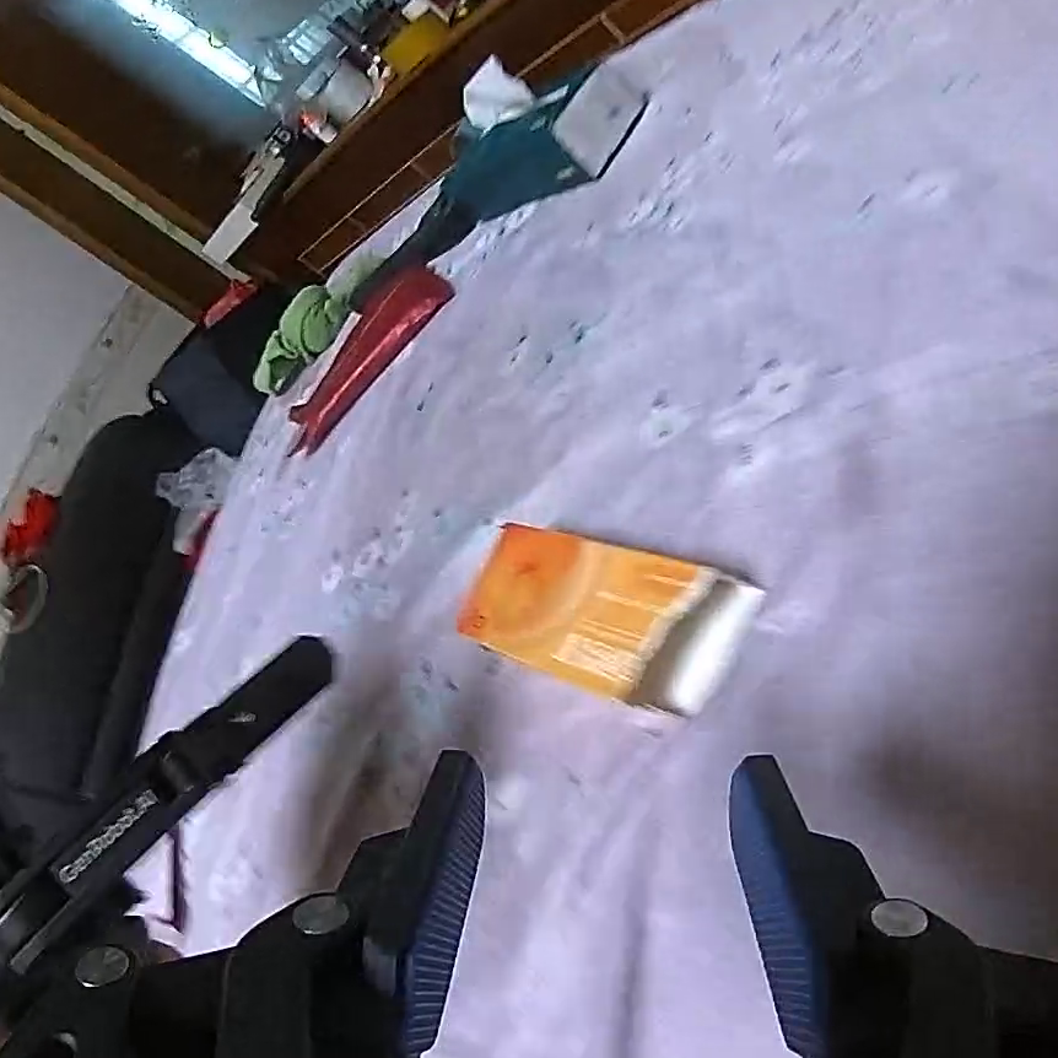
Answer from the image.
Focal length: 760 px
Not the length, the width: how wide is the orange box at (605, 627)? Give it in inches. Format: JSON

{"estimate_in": 1.7}

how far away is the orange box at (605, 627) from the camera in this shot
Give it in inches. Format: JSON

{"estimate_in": 8.4}

